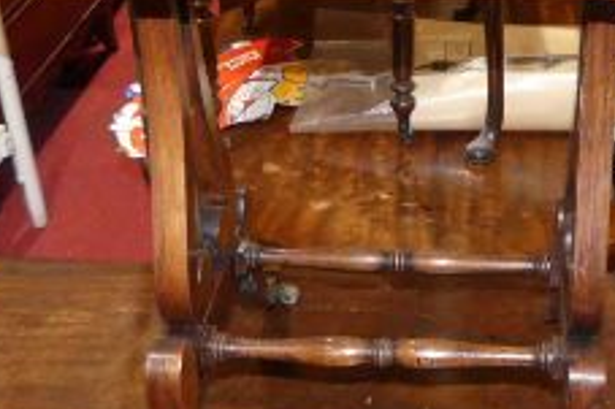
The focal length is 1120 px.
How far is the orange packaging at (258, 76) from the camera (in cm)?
237.5
